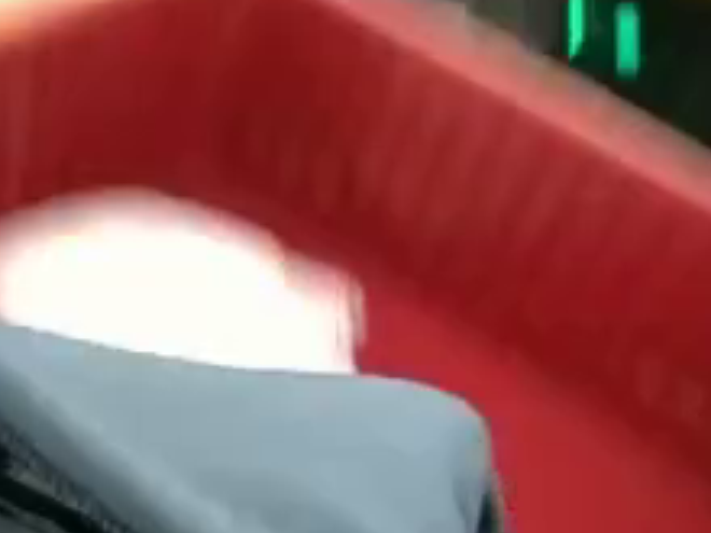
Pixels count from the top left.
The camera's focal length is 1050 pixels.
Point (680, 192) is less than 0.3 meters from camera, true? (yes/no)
no
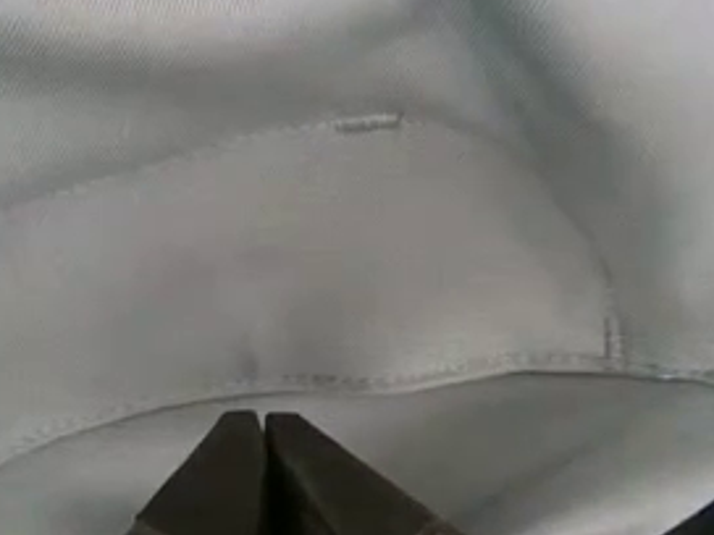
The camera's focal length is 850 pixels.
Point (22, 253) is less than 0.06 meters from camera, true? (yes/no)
no
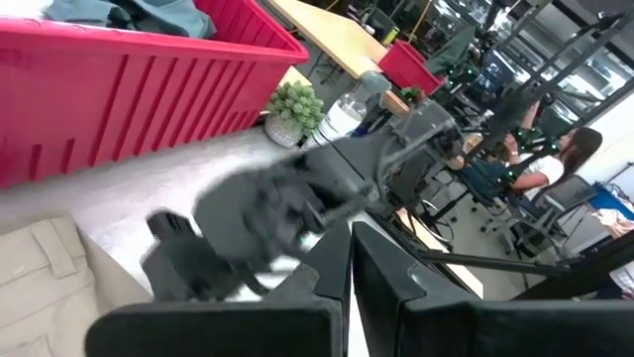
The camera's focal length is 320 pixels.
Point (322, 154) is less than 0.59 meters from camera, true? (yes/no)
yes
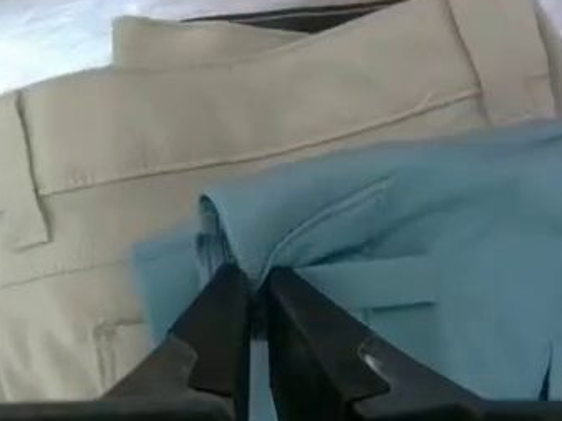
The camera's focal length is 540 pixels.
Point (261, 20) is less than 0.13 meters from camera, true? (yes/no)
no
